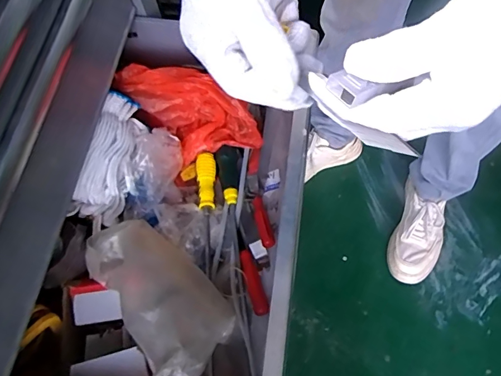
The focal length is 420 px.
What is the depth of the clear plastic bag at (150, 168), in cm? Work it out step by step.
Edge pixels: (164, 128), (137, 218)
True span: about 14.2 cm
Span in pixels = sqrt((164 - 137)^2 + (218 - 128)^2) = 94 px
Distance from the camera = focal length * true span / span in pixels = 420 * 14.2 / 94 = 63.4 cm
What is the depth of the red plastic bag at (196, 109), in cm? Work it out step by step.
Edge pixels: (115, 74), (261, 144)
True span: about 26.8 cm
Span in pixels = sqrt((261 - 115)^2 + (144 - 74)^2) = 162 px
Distance from the camera = focal length * true span / span in pixels = 420 * 26.8 / 162 = 69.5 cm
